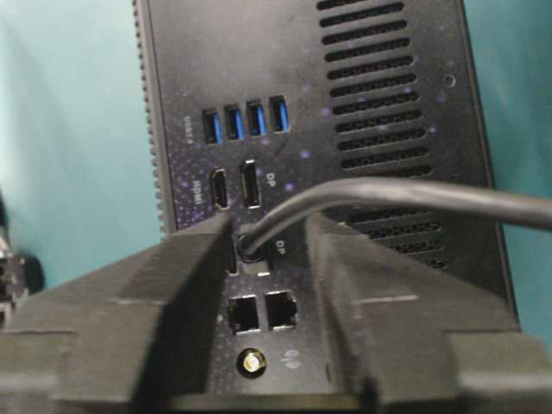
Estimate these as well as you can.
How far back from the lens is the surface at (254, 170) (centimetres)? about 19 cm
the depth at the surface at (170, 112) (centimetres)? about 19 cm
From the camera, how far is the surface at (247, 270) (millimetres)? about 186 mm
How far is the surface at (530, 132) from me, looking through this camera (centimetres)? about 34 cm
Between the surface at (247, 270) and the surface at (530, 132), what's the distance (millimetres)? about 232 mm
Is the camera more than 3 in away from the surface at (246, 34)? yes
